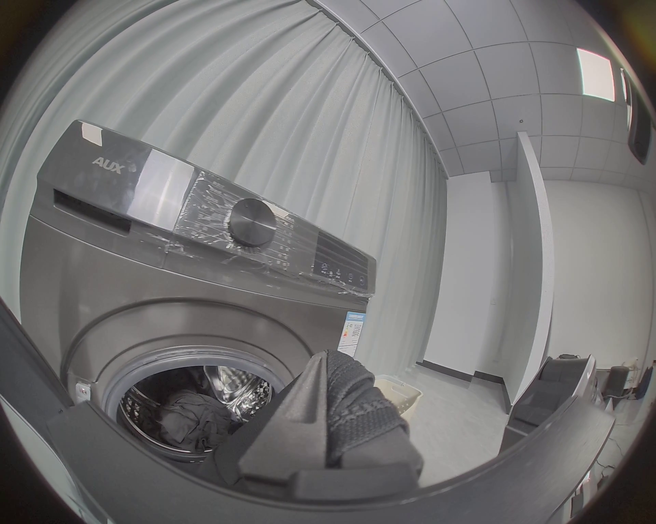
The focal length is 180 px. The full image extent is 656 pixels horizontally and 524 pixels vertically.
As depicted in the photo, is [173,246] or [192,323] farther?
[192,323]

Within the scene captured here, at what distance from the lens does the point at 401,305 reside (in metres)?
1.43

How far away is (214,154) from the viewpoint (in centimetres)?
52.9

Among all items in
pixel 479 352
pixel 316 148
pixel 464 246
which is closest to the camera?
pixel 316 148

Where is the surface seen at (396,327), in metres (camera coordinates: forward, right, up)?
(1.407, 0.586, -0.566)

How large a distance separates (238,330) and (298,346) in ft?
0.35

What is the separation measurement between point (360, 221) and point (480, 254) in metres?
2.06

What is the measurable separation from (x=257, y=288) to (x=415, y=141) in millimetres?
2256

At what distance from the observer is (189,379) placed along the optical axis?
0.38 meters

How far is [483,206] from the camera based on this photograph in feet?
6.67

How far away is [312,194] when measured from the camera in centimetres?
79.4

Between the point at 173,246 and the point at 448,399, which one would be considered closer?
the point at 173,246

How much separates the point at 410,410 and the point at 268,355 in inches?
31.47

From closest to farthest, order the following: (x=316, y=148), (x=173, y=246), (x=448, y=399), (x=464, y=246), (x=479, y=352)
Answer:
(x=173, y=246)
(x=316, y=148)
(x=448, y=399)
(x=479, y=352)
(x=464, y=246)

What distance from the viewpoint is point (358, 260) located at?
1.206 feet

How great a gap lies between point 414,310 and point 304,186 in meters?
1.55

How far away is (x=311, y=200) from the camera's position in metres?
0.78

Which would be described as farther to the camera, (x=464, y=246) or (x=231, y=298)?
(x=464, y=246)

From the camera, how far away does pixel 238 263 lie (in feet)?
0.67

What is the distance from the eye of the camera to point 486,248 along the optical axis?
189.5 cm

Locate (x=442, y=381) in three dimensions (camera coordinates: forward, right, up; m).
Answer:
(1.593, 1.324, -1.398)

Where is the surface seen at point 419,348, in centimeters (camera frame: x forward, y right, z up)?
(192.0, 113.0, -108.1)

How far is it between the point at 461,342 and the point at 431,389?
0.82 metres
